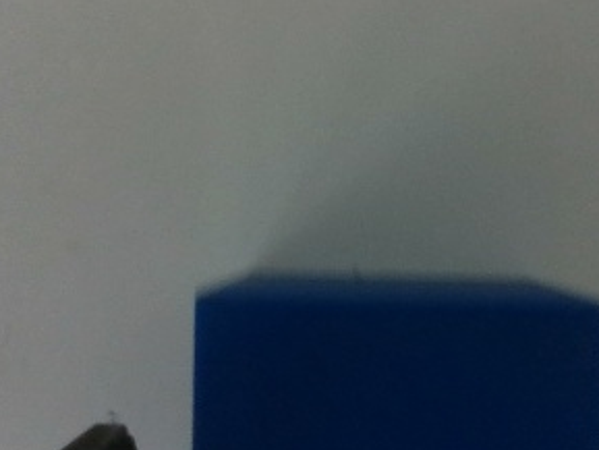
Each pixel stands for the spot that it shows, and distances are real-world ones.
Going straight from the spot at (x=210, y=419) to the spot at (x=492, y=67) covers 82 mm.
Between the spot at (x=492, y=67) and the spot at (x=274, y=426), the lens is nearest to the spot at (x=274, y=426).
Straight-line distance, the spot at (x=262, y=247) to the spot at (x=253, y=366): 50 mm.
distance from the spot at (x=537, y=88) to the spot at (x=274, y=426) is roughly 81 mm
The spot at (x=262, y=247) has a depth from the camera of 171 mm.
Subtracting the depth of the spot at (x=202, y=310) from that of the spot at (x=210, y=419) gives -42 mm.
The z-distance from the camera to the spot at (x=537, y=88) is 166 mm.
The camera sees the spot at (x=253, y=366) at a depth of 124 mm.
